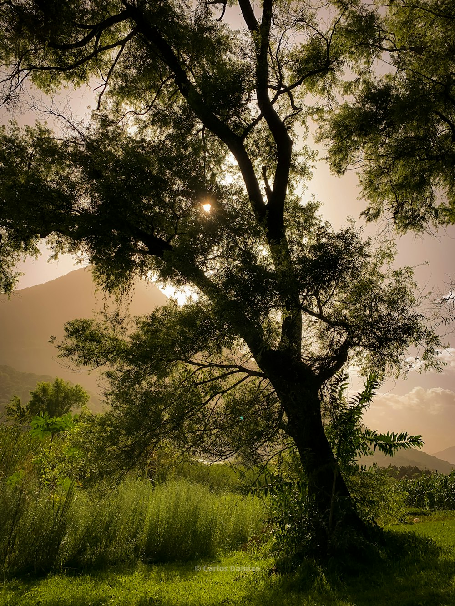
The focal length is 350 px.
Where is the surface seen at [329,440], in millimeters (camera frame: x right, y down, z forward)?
(1686, 2278, 5852)

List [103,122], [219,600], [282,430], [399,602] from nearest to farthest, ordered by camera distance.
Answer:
[399,602] < [219,600] < [282,430] < [103,122]

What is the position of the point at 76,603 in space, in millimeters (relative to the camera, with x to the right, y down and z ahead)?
(-1800, 3583, 4199)

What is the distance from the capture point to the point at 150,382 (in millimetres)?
6449

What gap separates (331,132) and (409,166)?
2.18 meters

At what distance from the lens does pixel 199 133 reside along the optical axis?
8.91 meters

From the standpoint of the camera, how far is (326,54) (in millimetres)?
7848

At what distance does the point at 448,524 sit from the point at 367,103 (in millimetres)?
9660

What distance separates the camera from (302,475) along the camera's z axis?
224 inches

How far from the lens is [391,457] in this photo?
199 inches

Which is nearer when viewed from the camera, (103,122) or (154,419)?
(154,419)

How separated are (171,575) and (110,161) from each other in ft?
23.5

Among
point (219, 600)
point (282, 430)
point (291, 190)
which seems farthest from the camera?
point (291, 190)

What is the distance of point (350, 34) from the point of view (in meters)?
8.02

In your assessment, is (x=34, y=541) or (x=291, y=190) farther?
(x=291, y=190)

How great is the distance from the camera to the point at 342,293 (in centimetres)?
552

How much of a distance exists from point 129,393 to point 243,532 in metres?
5.13

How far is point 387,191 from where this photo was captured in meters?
10.0

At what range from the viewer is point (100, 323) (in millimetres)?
7148

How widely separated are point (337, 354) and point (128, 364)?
3.61m

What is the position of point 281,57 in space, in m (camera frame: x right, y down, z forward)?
(1.23, -5.57, 8.02)

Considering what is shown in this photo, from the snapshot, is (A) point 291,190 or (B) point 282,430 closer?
(B) point 282,430

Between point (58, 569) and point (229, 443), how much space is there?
326 cm
